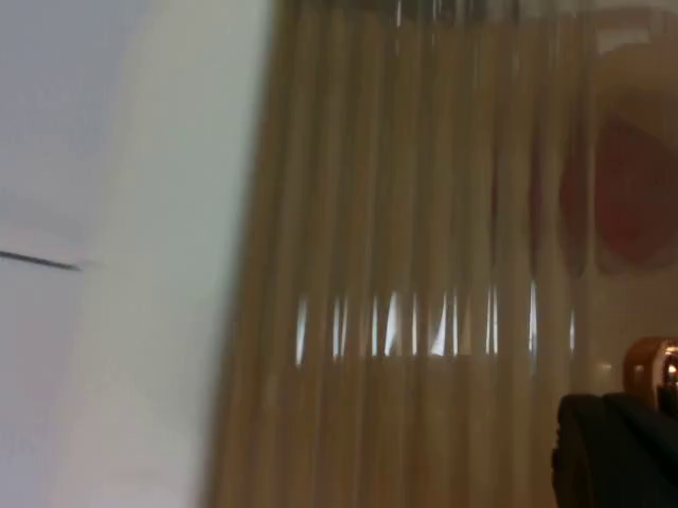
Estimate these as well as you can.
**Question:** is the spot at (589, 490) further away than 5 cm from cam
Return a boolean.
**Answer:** true

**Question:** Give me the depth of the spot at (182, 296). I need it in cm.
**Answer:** Approximately 46.5 cm.

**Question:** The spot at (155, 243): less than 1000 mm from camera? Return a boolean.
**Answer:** true

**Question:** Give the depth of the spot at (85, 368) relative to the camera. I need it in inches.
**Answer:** I'd say 16.7 in.

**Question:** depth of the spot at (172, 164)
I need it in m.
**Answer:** Somewhere near 0.438 m.

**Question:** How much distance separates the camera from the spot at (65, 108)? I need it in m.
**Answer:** I'd estimate 0.365 m.

